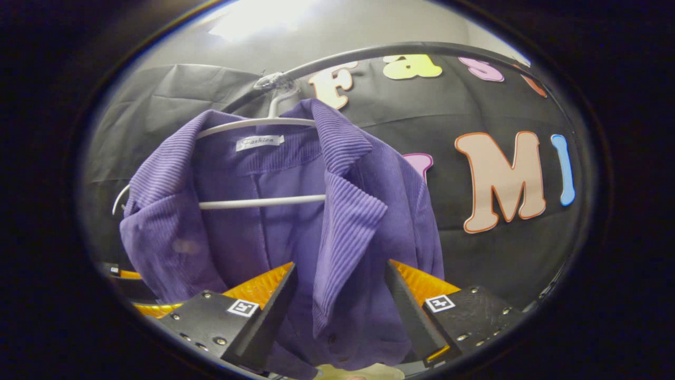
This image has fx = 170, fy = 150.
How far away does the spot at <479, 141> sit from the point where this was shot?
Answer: around 323 millimeters
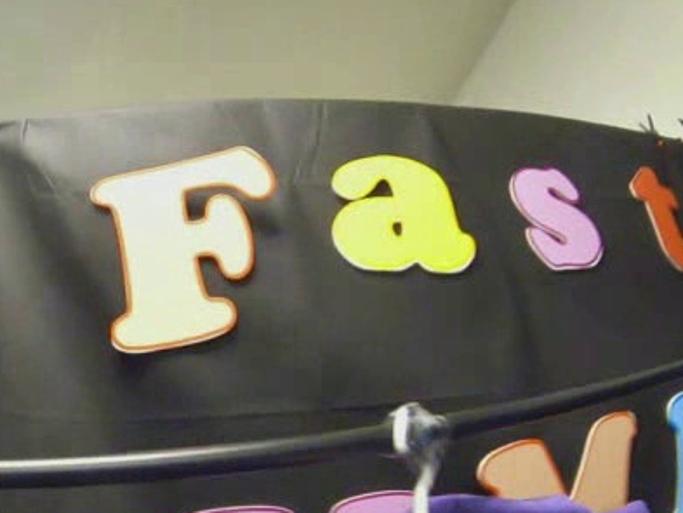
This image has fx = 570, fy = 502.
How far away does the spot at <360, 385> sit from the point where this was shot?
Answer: around 680 millimeters
